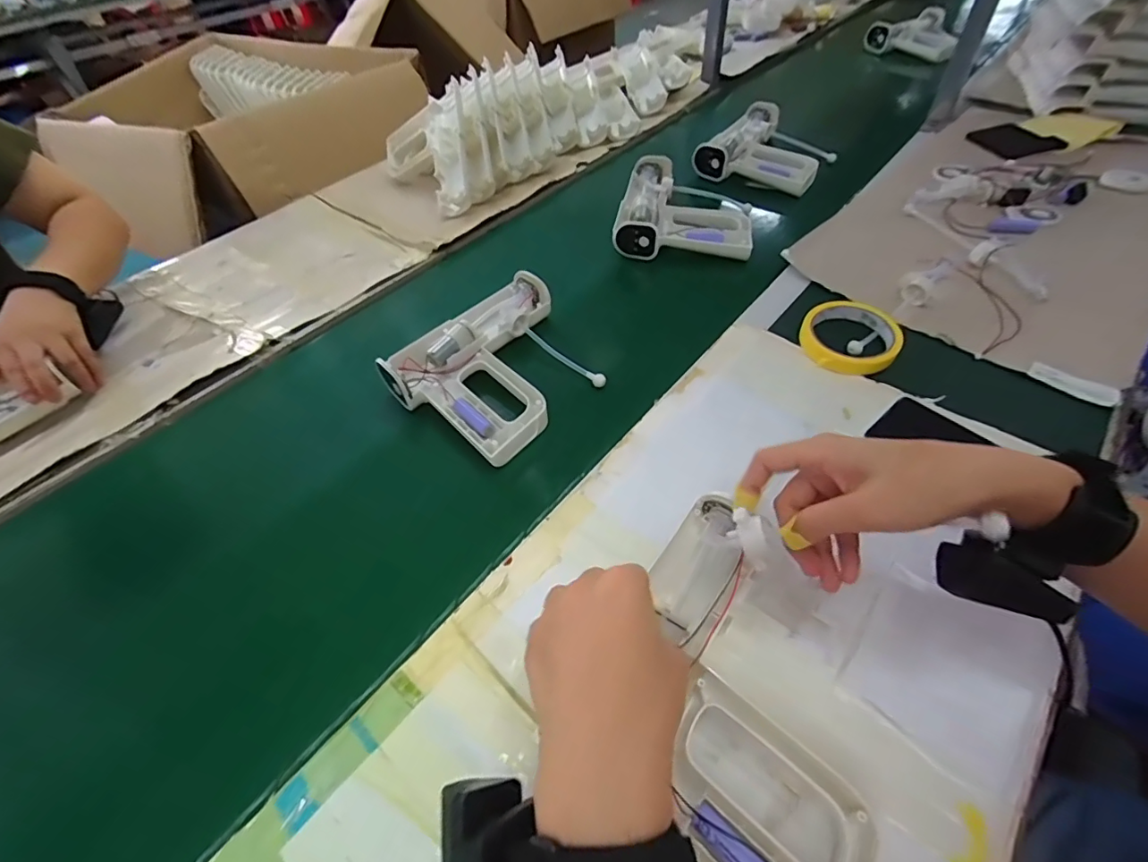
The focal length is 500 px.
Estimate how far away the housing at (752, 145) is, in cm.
83.0
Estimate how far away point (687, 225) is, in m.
0.70
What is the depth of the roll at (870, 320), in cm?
52.0
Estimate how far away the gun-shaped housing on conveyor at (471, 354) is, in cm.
54.8
